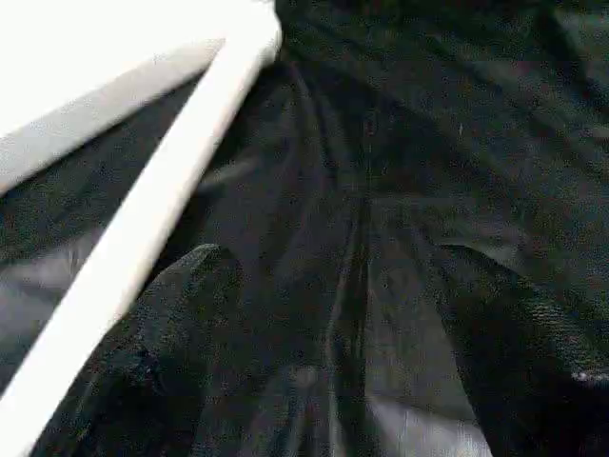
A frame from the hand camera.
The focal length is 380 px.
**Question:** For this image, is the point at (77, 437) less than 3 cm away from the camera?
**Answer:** no

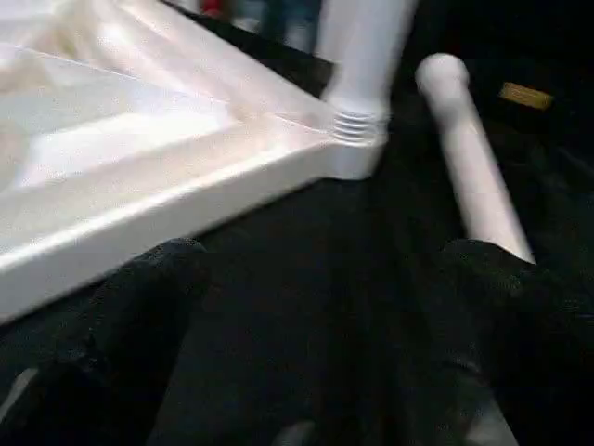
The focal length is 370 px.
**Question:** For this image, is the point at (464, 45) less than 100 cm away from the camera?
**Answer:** yes

